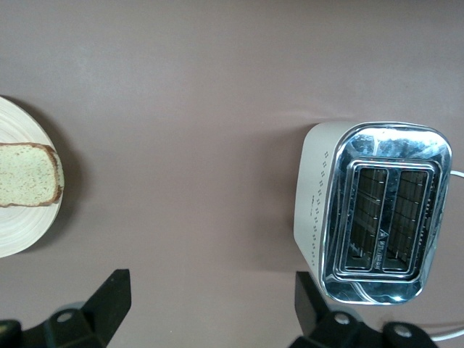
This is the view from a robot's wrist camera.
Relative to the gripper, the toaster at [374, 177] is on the right.
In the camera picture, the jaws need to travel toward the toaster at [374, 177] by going up.
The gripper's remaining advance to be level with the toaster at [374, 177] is twenty centimetres.
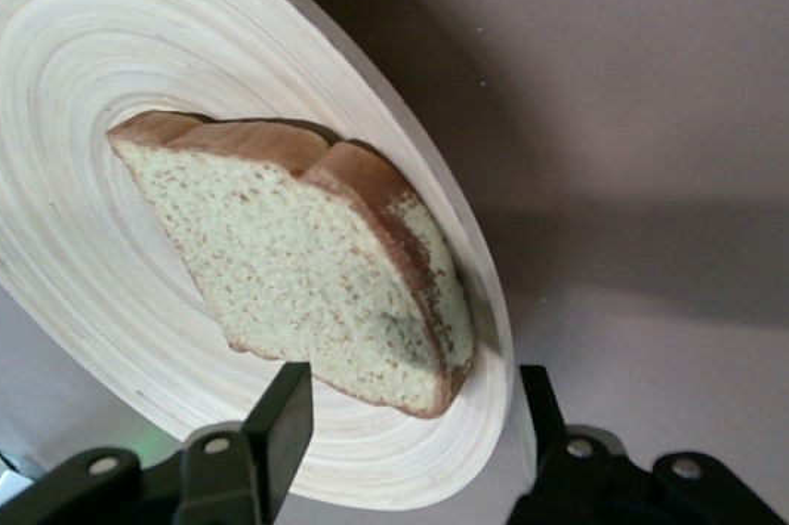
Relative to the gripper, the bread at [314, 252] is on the left.
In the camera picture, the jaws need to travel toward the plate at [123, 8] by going up.
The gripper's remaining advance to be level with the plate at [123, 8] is four centimetres.
